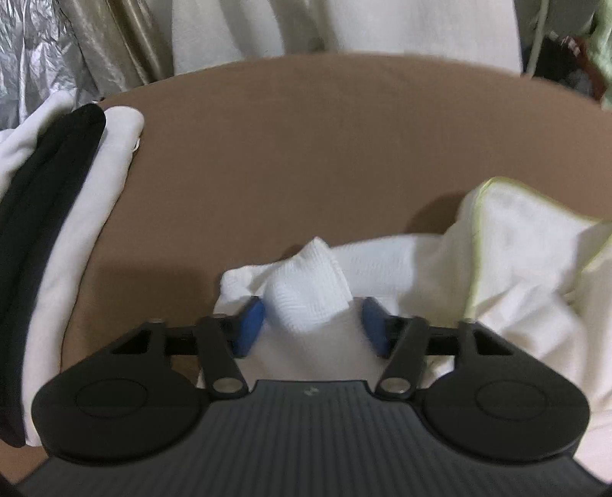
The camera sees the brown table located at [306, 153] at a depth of 9.8 inches.
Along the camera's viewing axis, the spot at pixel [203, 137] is 11.1 inches out.
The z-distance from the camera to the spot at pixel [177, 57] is 21.1 inches.
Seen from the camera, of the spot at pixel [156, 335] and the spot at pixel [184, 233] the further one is the spot at pixel [184, 233].
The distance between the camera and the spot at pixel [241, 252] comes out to 8.1 inches.
